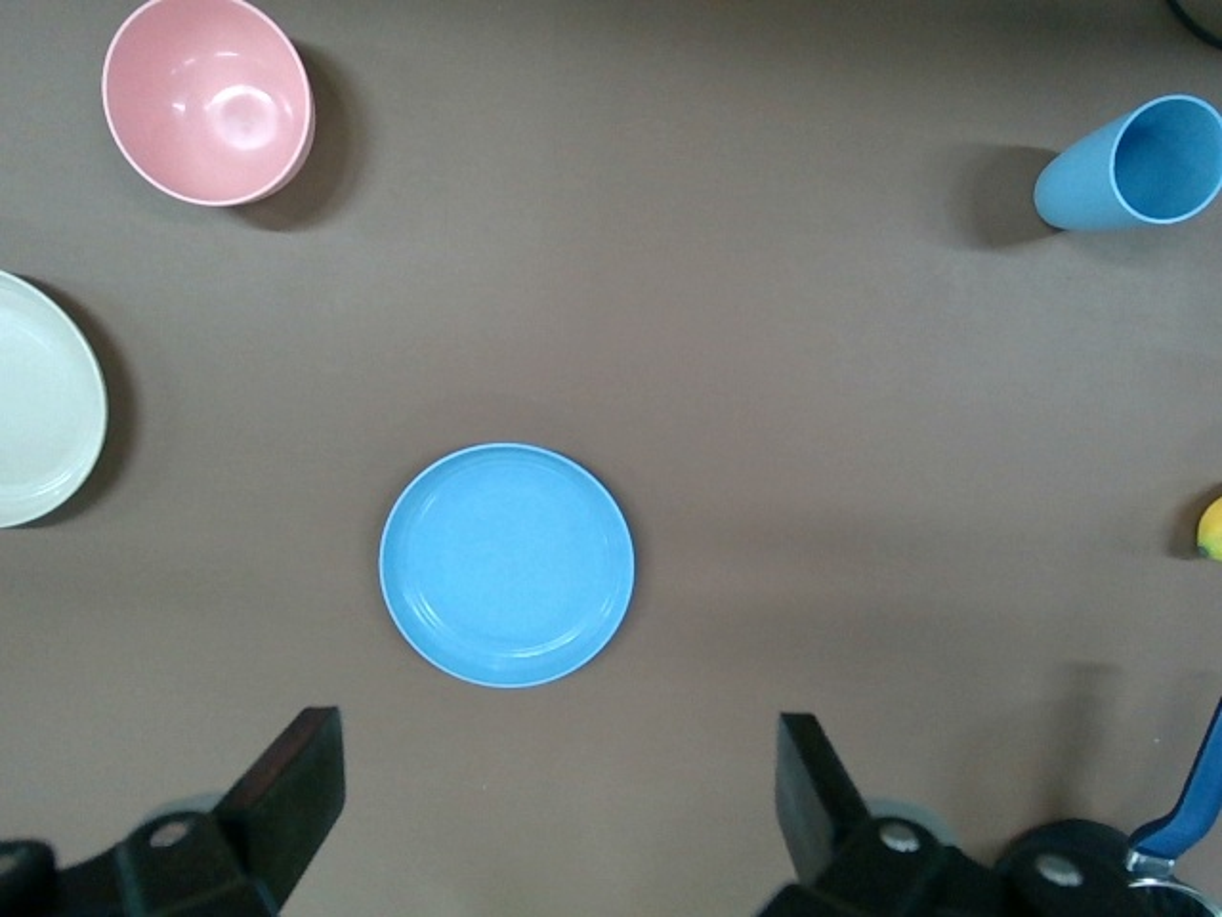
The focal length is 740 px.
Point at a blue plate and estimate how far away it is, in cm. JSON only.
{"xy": [506, 545], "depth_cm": 59.6}
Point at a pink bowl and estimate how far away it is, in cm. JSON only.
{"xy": [205, 85], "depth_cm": 51.8}
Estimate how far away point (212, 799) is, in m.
0.63
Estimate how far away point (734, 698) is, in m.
0.63
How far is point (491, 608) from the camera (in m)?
0.60
